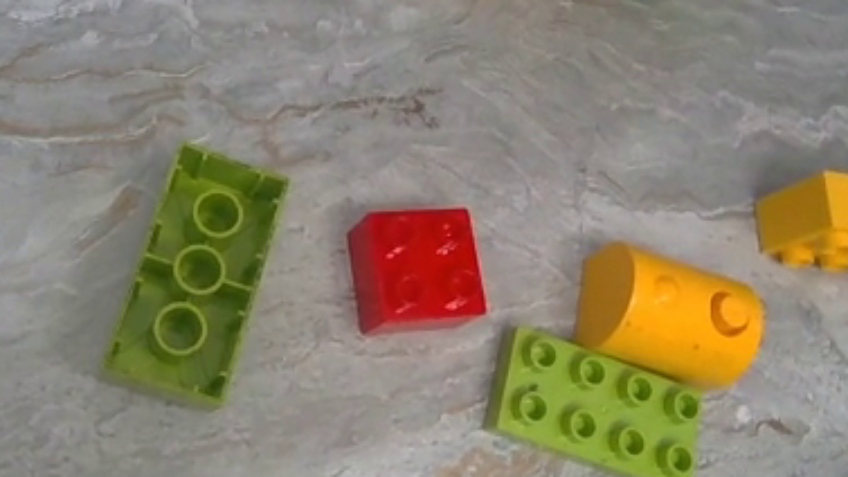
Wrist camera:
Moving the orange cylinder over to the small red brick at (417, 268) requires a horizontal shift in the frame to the left.
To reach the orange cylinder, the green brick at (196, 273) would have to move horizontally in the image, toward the right.
